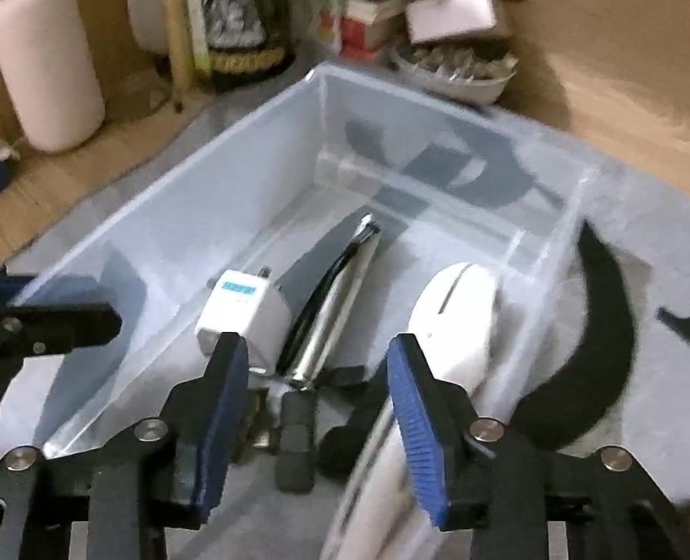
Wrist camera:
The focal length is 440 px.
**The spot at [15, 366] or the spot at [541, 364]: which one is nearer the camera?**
spot at [15, 366]

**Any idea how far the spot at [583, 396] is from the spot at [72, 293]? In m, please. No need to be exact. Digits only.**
0.24

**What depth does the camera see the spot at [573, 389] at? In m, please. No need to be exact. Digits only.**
0.20

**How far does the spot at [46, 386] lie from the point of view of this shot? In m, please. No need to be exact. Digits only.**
0.19

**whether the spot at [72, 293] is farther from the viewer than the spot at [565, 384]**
no

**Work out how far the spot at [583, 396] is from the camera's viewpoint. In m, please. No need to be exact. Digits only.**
0.19

